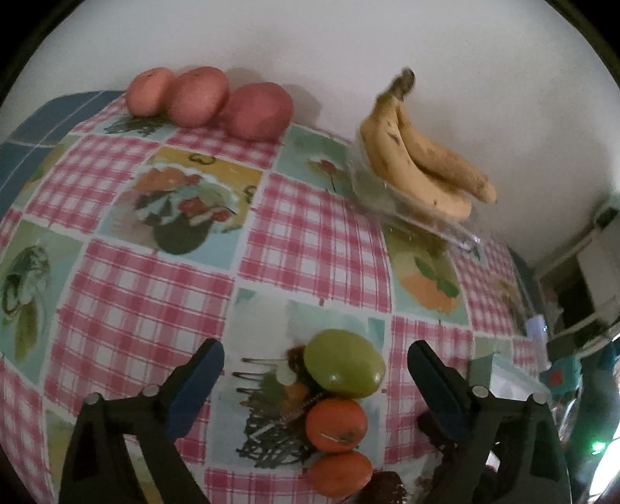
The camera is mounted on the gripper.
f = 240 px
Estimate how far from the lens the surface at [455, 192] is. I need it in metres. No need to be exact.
0.22 metres
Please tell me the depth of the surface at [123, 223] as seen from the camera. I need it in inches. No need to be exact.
5 inches
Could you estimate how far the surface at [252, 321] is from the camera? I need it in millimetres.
146 millimetres
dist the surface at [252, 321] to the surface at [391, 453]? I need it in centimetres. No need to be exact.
14 centimetres
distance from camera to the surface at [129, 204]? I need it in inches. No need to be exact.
6 inches
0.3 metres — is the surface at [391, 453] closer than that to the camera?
Yes
